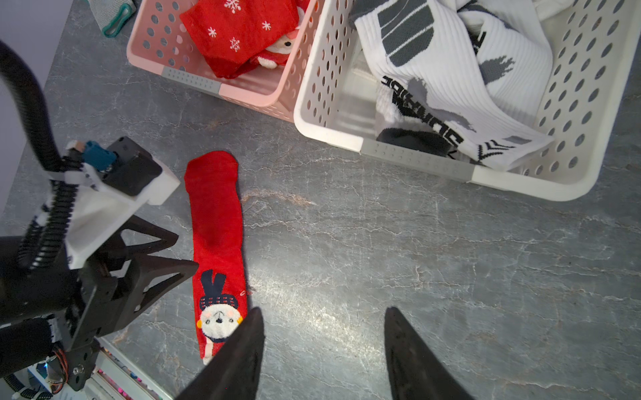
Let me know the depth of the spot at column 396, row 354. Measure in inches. Somewhere near 3.2 inches.
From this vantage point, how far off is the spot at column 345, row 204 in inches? Depth: 10.3 inches.
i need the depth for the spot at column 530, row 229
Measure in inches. 8.4 inches.
